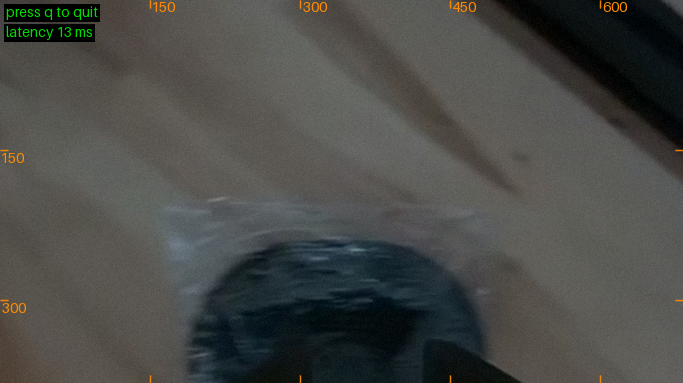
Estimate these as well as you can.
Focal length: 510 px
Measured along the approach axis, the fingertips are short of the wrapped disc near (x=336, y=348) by 5.1 centimetres.
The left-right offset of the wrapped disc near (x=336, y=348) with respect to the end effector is 0.5 centimetres to the left.
